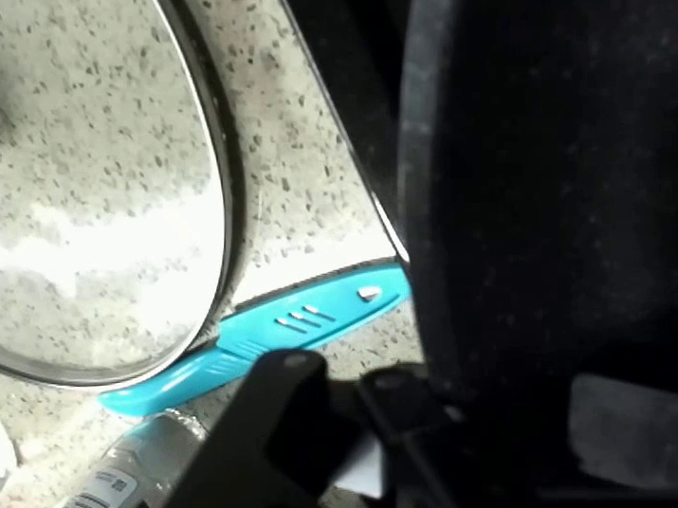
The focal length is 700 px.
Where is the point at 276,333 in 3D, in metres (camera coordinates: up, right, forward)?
(-0.033, -0.025, 0.289)

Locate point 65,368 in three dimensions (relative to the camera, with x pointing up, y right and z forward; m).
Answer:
(-0.058, -0.137, 0.367)

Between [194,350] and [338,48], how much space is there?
0.626 feet

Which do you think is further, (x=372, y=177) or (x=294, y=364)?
(x=372, y=177)

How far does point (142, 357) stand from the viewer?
34.1cm

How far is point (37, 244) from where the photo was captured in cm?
33.3

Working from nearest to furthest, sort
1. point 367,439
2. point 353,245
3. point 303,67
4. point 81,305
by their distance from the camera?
point 367,439
point 303,67
point 353,245
point 81,305

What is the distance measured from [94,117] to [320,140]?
0.096 meters

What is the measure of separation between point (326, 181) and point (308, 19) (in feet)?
0.299

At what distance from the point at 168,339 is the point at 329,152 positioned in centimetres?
13.3

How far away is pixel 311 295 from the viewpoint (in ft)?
0.896

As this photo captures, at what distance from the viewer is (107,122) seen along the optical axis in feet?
0.921

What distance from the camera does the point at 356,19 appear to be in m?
0.162

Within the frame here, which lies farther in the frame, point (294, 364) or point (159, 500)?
point (159, 500)

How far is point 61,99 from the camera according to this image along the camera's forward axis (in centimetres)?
28.5

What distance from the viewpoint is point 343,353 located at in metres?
0.288

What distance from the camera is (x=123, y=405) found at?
0.346m

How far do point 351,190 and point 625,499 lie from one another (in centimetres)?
17.3

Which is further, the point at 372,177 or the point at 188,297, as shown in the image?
the point at 188,297

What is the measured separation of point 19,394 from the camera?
0.401m

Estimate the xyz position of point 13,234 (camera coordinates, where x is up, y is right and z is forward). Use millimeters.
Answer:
(9, -148, 336)

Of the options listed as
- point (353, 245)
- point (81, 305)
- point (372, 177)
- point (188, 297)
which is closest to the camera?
point (372, 177)

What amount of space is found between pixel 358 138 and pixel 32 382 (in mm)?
265
